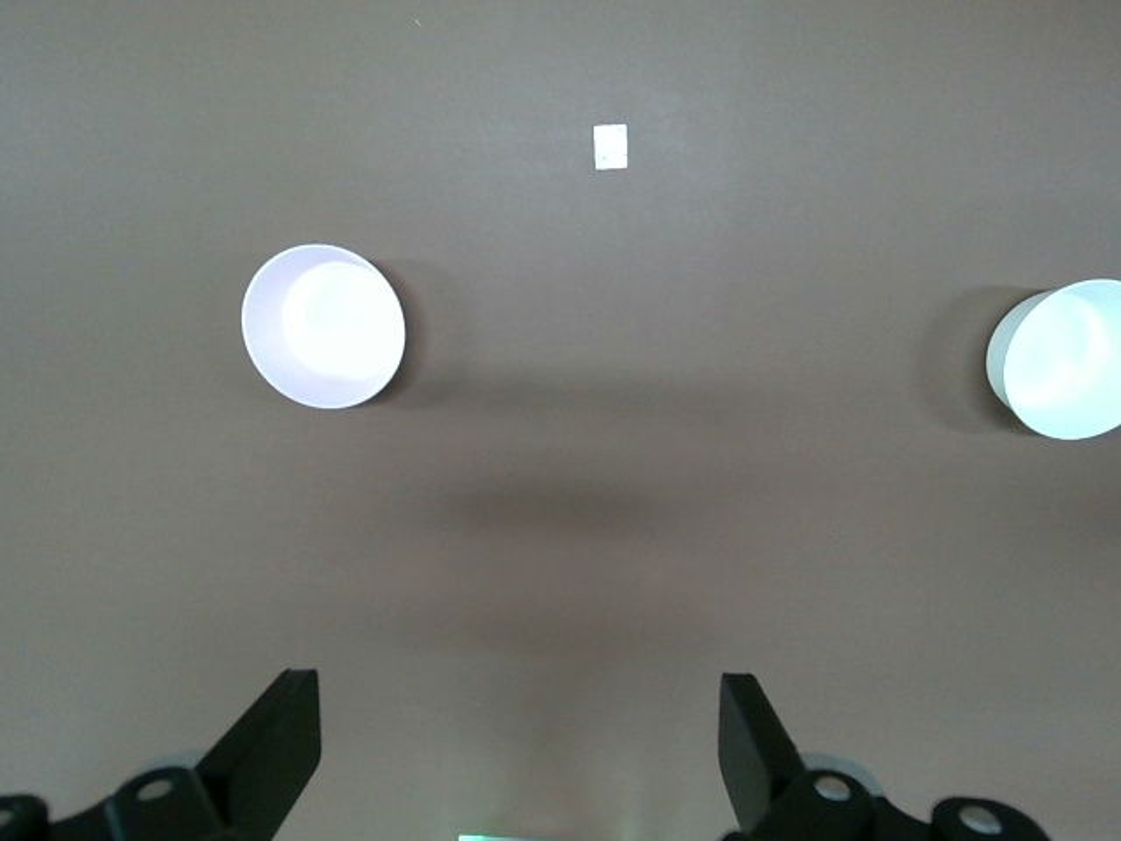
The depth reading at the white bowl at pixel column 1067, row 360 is 51.5 cm.
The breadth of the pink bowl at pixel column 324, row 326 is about 11.8 cm.
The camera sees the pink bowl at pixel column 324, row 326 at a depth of 53.0 cm.
